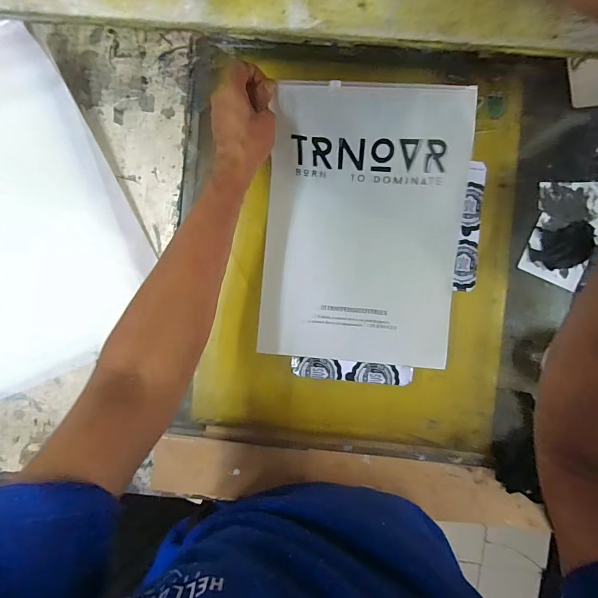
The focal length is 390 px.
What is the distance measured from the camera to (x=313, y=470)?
513 mm

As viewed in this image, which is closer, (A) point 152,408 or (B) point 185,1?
(B) point 185,1

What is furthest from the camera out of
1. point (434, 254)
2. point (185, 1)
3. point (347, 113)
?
point (434, 254)

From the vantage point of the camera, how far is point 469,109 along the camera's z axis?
44.6 cm

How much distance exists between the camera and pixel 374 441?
529 millimetres

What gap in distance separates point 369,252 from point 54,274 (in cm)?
42.6

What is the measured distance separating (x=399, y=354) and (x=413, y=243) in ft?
0.479

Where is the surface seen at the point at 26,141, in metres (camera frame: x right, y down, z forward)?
(-0.343, -0.198, 0.485)

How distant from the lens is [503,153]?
0.539 m

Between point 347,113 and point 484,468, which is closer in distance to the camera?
point 347,113

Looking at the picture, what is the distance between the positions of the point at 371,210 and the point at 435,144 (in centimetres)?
10.5

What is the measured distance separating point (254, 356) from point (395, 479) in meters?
0.249

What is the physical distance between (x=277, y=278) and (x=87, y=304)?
26.5 centimetres

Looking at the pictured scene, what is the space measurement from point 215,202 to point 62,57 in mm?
344

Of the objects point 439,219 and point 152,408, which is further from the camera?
point 439,219

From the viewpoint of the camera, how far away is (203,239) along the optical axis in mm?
375

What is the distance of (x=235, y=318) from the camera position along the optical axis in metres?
0.561

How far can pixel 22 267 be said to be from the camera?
1.714 ft

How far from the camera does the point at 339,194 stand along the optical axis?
1.613ft

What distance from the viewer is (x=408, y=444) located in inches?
20.46

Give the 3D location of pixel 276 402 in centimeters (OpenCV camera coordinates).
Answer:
(-3.2, 14.9, 55.6)

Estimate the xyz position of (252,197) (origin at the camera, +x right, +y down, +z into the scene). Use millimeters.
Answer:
(-65, -142, 538)

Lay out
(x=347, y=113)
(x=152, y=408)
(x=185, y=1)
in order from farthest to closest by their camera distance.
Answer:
1. (x=347, y=113)
2. (x=152, y=408)
3. (x=185, y=1)
